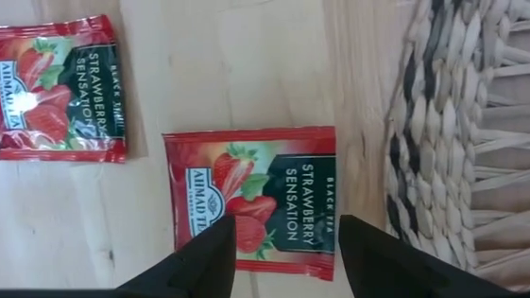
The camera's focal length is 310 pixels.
distance from camera to the red strawberry tea sachet at (254, 175)? The camera sees the red strawberry tea sachet at (254, 175) at a depth of 5.2 in.
To grasp the red strawberry tea sachet at (254, 175), what opening width is needed? For the red strawberry tea sachet at (254, 175), the width is 2.9 in.
